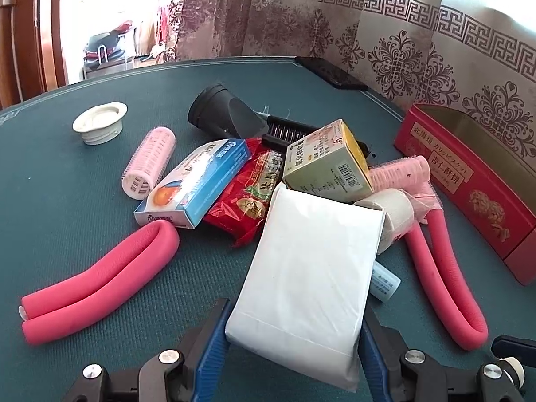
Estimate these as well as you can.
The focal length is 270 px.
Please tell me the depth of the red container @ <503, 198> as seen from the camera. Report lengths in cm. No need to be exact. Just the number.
21
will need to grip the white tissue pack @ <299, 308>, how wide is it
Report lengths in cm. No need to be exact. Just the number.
5
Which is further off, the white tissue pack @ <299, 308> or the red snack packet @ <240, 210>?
red snack packet
